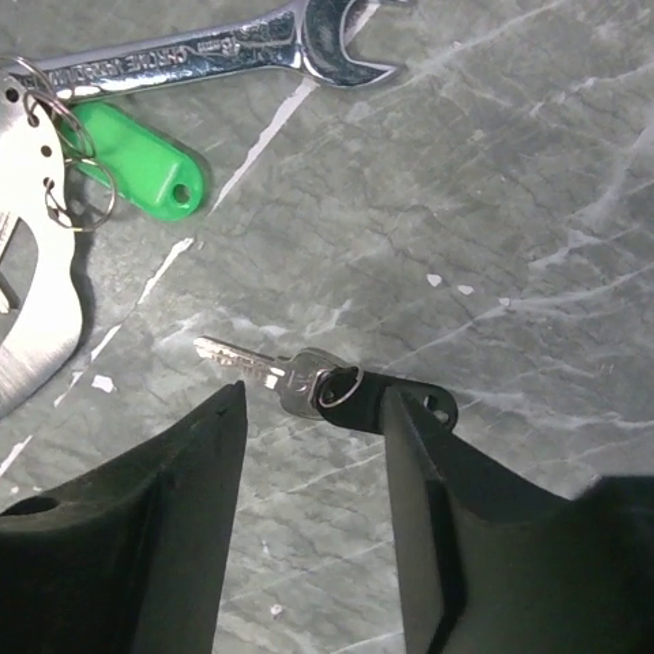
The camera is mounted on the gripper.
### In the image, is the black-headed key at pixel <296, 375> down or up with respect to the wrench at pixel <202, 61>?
down

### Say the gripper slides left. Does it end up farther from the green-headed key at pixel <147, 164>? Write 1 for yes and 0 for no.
0

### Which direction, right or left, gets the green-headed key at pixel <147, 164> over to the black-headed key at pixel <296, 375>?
right

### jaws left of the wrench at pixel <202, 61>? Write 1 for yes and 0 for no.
0

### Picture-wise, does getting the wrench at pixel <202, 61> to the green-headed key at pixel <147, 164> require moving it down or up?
down

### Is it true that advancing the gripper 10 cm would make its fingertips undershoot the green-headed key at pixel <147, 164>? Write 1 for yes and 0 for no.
0

